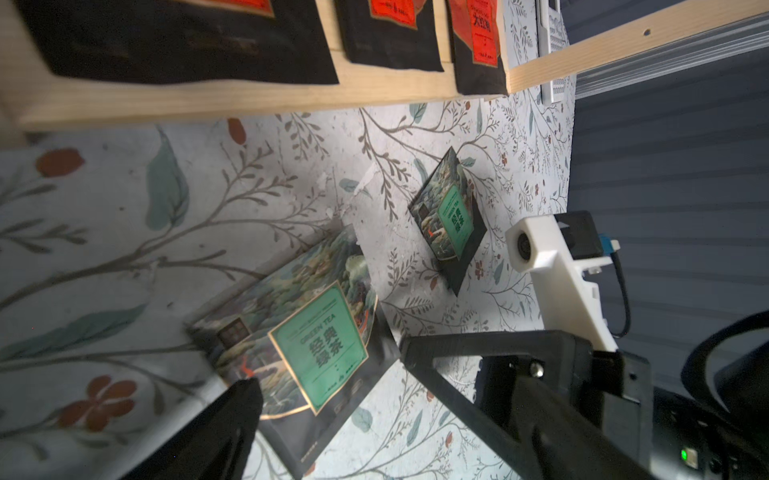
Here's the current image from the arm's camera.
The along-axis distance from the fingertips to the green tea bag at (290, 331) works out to 2.7 cm.
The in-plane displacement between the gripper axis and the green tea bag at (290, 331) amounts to 4.2 cm left and 0.0 cm up.
